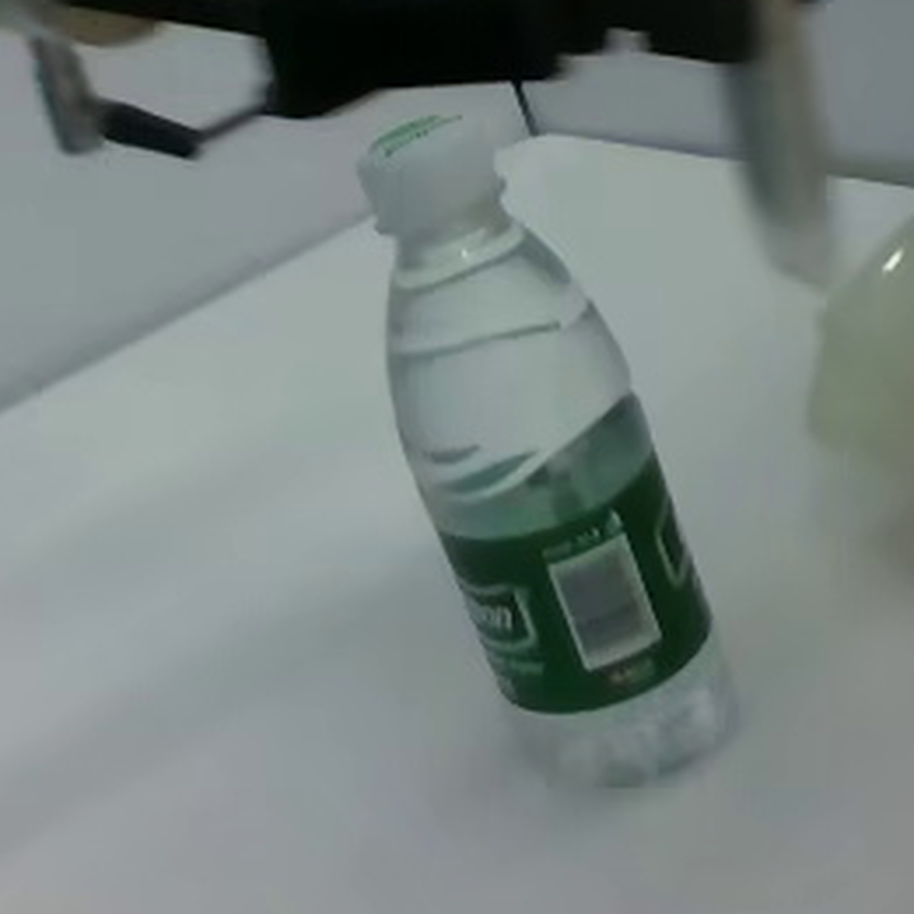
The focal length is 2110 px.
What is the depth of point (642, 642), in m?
0.529
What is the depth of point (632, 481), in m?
0.522
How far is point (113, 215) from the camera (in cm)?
100.7
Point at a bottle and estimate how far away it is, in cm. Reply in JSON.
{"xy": [527, 432], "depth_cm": 50.9}
